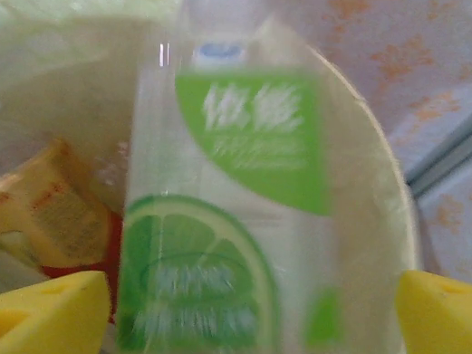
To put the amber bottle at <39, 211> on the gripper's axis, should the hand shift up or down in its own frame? Down
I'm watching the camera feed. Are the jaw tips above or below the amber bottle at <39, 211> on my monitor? Below
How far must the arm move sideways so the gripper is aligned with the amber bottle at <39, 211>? Left by 119 millimetres
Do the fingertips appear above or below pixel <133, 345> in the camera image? Above
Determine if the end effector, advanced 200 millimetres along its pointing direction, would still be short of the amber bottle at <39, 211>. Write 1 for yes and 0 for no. 0
